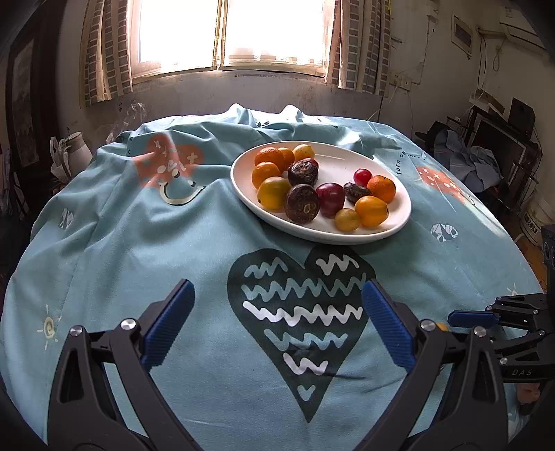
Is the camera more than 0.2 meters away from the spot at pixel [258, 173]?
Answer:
Yep
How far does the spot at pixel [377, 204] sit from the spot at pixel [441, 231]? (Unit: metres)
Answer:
0.144 meters
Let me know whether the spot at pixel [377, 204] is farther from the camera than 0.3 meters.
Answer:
Nope
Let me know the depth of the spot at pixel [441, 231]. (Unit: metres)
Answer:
0.255 meters
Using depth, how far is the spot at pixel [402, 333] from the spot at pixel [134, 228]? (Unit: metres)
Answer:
0.254 meters
